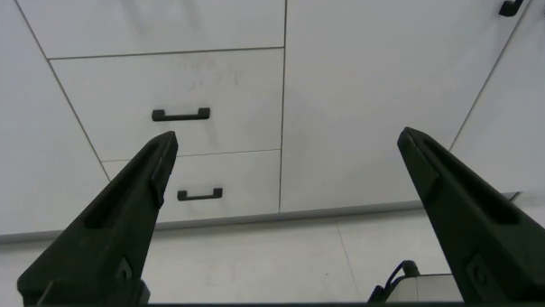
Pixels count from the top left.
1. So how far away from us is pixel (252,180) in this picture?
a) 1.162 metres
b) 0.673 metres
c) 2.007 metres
b)
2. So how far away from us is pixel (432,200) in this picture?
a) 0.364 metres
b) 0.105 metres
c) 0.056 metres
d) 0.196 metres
b)
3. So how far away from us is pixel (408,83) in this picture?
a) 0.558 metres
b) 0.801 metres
a)
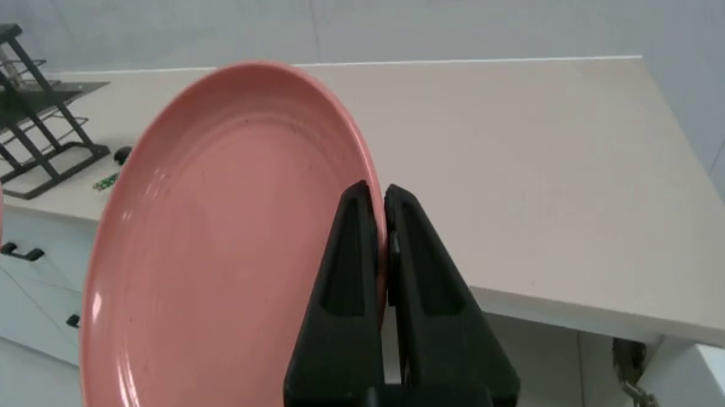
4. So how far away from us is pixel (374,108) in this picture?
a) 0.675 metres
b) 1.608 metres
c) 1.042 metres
a)
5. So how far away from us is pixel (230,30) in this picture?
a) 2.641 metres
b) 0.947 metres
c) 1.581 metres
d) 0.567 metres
b)
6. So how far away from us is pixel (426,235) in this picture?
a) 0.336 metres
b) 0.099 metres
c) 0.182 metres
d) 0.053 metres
b)
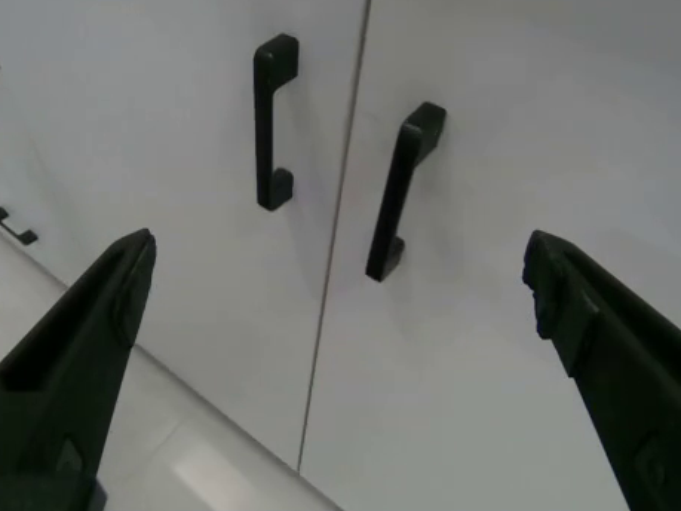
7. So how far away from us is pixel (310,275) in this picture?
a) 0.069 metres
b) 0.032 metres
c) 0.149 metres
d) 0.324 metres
d)
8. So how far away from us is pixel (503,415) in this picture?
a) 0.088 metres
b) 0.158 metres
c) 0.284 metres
c)
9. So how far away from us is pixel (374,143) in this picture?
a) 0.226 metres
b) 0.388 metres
a)
